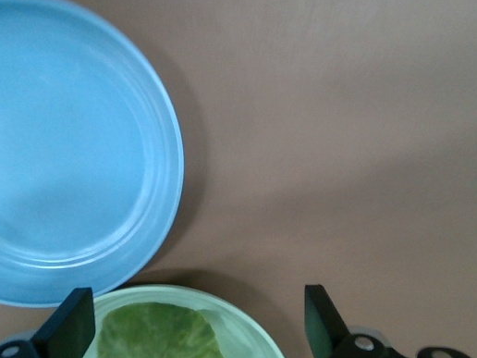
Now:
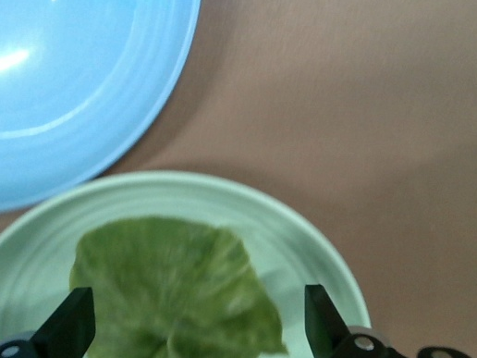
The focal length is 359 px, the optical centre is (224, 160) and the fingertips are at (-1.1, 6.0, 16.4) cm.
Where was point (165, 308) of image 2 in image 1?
out of view
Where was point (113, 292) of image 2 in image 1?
[125, 354]
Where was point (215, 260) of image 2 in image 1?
[193, 334]
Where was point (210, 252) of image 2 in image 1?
[189, 328]
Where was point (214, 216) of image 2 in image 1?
[193, 303]
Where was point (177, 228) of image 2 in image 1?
[168, 311]
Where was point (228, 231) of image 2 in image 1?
[202, 314]
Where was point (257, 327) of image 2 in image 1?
out of view
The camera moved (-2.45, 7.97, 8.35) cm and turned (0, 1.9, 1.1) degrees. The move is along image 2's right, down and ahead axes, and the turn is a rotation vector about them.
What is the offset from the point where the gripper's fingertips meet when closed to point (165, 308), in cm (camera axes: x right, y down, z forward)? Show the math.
Same point in image 1: out of view, so can't triangulate
Estimated depth ≈ 16.6 cm
Right of the camera = (x − centre x) × depth ÷ focal length = (165 − 224) × 16.6 ÷ 359 = -2.7 cm
Down from the camera = (y − centre y) × depth ÷ focal length = (308 − 160) × 16.6 ÷ 359 = 6.8 cm
From the fingertips = (right, down, depth) − fingertips = (-2.7, 6.8, 16.6) − (-1.1, 6.0, 16.4) = (-1.6, 0.8, 0.2) cm
If I closed now, would that point be between the fingertips? yes
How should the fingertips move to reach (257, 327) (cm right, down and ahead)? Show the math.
Same point in image 1: out of view, so can't triangulate
Estimated depth ≈ 16.4 cm
Right of the camera = (x − centre x) × depth ÷ focal length = (257 − 224) × 16.4 ÷ 359 = 1.5 cm
Down from the camera = (y − centre y) × depth ÷ focal length = (327 − 160) × 16.4 ÷ 359 = 7.6 cm
From the fingertips = (right, down, depth) − fingertips = (1.5, 7.6, 16.4) − (-1.1, 6.0, 16.4) = (2.6, 1.6, 0.0) cm
If I closed now, would that point be between the fingertips? maybe
